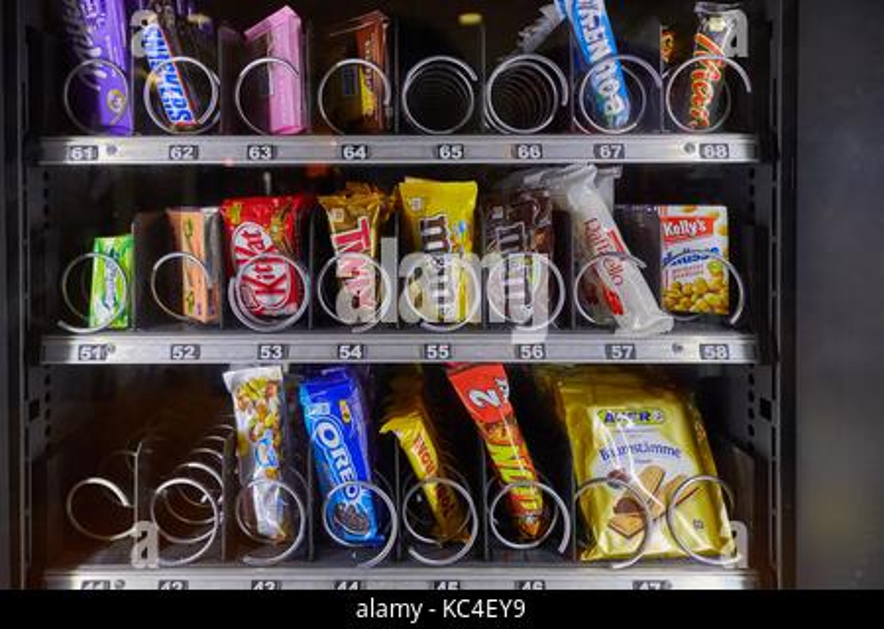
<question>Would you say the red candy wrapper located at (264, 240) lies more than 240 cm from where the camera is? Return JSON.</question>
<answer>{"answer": false}</answer>
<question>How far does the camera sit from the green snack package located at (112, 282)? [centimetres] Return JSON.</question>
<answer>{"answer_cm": 101.5}</answer>
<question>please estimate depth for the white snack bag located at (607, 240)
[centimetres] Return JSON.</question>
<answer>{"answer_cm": 101.2}</answer>
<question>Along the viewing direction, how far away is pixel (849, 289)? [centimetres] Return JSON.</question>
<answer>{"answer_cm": 94.7}</answer>
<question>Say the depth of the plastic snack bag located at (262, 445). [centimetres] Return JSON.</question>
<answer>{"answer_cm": 102.7}</answer>
